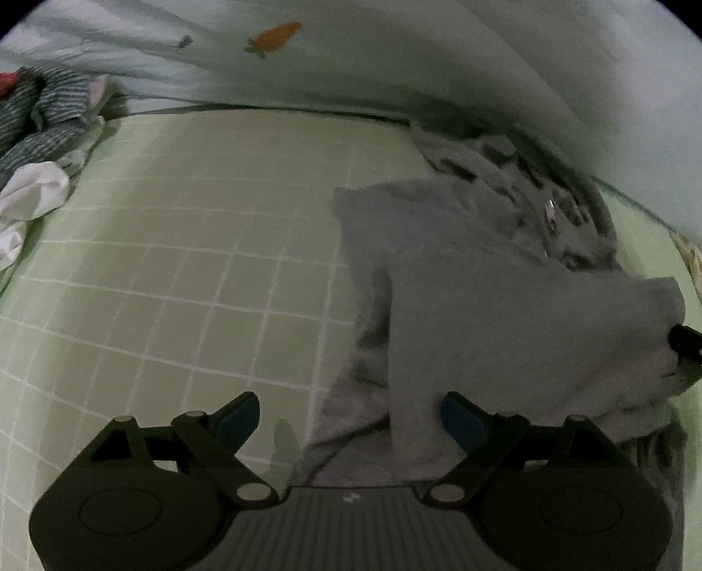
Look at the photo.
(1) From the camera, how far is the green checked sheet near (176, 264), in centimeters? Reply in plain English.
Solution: From the viewpoint of this photo, the green checked sheet near (176, 264) is 22.2 centimeters away.
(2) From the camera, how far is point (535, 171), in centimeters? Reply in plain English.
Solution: From the viewpoint of this photo, point (535, 171) is 32.6 centimeters away.
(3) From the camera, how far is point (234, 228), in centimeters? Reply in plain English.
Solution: From the viewpoint of this photo, point (234, 228) is 24.6 centimeters away.
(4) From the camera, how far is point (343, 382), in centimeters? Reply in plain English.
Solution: From the viewpoint of this photo, point (343, 382) is 18.8 centimeters away.
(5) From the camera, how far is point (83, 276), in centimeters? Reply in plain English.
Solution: From the viewpoint of this photo, point (83, 276) is 20.6 centimeters away.
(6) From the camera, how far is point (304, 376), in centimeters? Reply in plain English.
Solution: From the viewpoint of this photo, point (304, 376) is 19.0 centimeters away.
